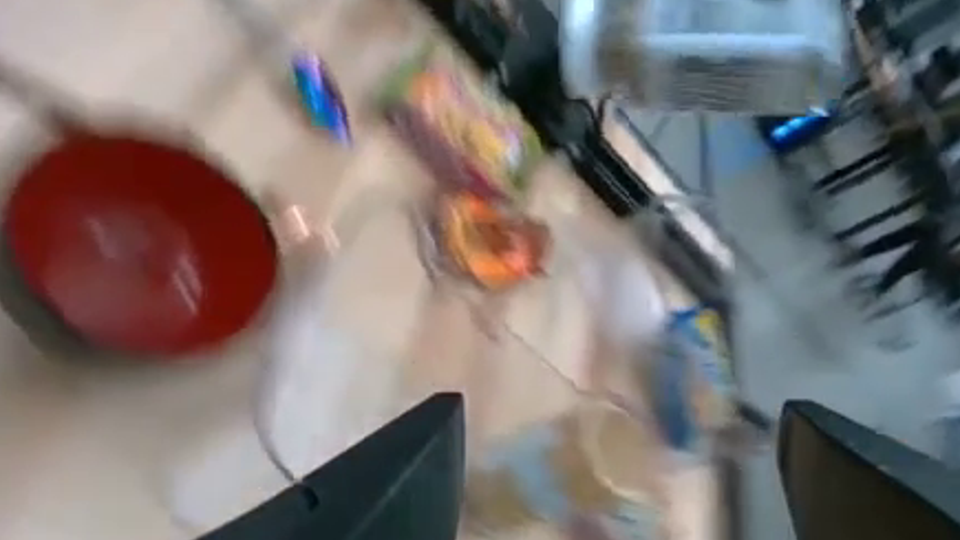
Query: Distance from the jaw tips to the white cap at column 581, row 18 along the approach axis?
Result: About 0.225 meters.
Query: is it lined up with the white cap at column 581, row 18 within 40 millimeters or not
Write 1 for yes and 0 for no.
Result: 0
